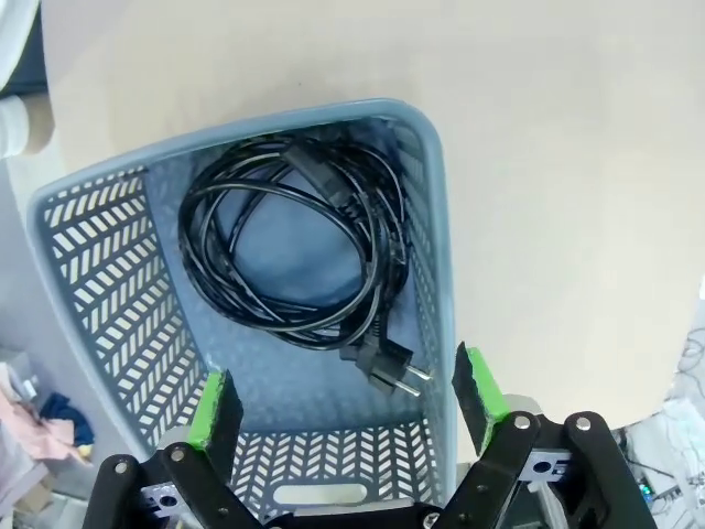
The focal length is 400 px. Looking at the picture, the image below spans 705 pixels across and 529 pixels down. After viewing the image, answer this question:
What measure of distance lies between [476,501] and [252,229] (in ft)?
0.855

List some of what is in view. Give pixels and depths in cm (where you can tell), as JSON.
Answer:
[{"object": "grey plastic basket", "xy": [437, 220], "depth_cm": 16.4}, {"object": "coiled black cable", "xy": [380, 251]}]

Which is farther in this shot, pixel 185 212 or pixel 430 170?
pixel 185 212

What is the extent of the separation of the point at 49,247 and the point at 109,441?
2.243 m

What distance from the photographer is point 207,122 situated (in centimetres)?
26.8

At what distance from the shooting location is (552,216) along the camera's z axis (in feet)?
0.934

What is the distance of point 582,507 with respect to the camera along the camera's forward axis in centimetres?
7.6

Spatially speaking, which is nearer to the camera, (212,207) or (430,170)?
(430,170)

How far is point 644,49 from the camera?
21.9 centimetres

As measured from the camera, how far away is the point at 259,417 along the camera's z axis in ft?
1.246

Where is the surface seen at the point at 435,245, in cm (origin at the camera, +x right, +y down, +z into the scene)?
(3.6, -1.1, 17.0)

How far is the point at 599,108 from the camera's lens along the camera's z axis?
246mm

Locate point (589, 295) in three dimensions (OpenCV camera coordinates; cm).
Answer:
(21.0, 2.3, 31.1)

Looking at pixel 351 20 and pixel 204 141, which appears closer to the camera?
pixel 204 141

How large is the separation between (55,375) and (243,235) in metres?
2.084

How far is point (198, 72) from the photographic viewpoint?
25.2cm

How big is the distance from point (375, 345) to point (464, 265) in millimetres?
94

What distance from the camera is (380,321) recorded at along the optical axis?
11.88 inches
